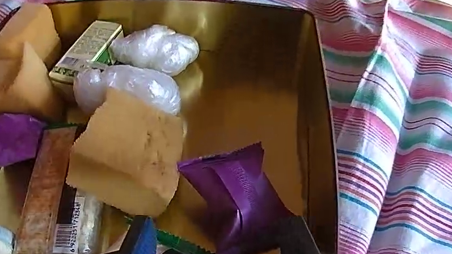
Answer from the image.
Seen from the camera, does reaching the purple packet seen at <245, 204> from its right put the hand between the yellow sponge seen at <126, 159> and the purple packet seen at <245, 204>?
no
Which way should the yellow sponge slide to reach the farther side edge of the photo, right or left?
right
Suppose the image is rotated 180 degrees. Which of the purple packet seen at <245, 204> or the yellow sponge would end up nearer the top edge?
the purple packet
